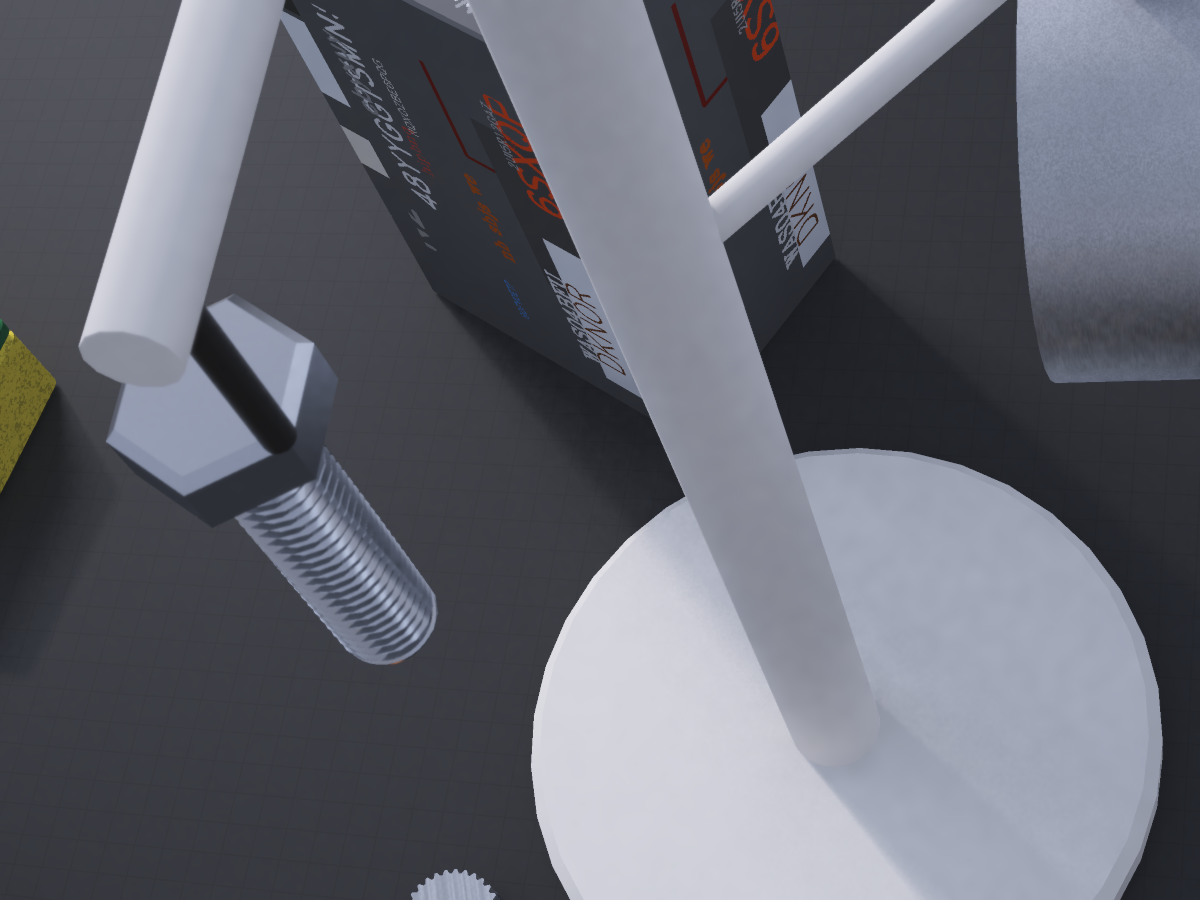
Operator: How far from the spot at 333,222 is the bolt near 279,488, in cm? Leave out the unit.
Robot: 44.2
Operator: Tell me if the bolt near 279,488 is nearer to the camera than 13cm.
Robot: No.
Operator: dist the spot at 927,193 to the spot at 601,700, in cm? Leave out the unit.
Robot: 17.1
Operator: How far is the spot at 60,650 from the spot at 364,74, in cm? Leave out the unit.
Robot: 18.9
